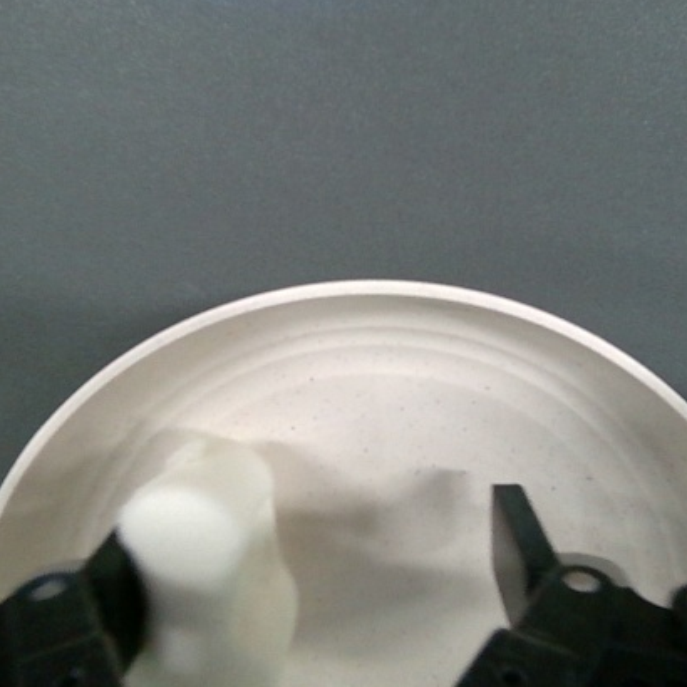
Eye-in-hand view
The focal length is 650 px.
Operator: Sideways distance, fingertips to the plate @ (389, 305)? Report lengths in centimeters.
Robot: Best guess: 1.3 centimeters to the right.
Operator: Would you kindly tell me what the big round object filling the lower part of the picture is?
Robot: It is a cream-coloured, lightly speckled plate or shallow bowl.
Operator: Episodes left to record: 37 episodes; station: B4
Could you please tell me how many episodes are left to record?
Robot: 37 episodes
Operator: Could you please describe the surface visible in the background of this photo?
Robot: It is a plain, dark grey surface.
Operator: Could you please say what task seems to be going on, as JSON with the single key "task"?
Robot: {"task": "picking up or putting down a soft-looking white object in a round dish"}
